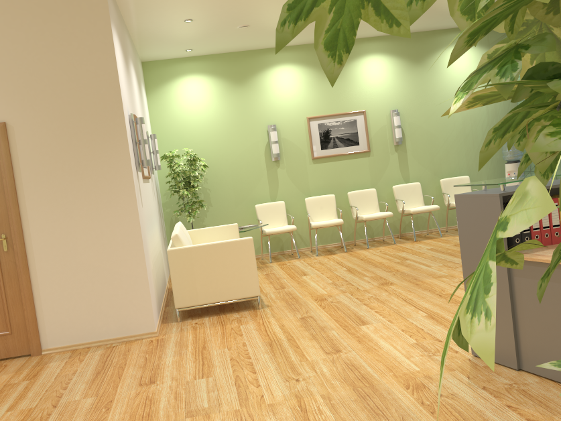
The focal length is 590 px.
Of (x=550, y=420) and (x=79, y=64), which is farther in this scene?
(x=79, y=64)

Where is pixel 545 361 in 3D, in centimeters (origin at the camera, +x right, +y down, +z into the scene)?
(151, 86, 343)

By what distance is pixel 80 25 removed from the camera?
526 centimetres

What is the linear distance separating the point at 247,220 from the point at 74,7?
16.5 feet

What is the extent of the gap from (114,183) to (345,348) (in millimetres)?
2543

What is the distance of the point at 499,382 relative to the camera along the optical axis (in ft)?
11.4

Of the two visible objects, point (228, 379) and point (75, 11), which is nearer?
point (228, 379)

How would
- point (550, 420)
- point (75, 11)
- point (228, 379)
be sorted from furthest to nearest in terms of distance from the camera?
1. point (75, 11)
2. point (228, 379)
3. point (550, 420)

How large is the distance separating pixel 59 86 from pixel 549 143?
18.0ft

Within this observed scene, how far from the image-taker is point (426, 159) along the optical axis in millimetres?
10091

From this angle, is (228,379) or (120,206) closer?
(228,379)

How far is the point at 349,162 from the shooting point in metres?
9.89

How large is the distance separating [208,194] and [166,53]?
2.27 metres

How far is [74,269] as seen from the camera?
17.6 ft

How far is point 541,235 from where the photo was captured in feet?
12.1

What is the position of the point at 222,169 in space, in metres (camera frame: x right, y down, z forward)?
(-0.94, -0.66, 9.59)

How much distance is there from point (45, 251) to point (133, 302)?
0.92 metres

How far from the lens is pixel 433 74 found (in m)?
10.0

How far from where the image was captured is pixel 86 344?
212 inches

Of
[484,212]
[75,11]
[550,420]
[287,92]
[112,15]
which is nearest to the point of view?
[550,420]

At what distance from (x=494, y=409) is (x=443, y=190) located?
7083 mm

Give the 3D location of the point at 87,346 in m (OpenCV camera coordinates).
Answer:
(-1.77, 1.25, 5.39)

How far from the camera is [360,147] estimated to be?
32.5 ft
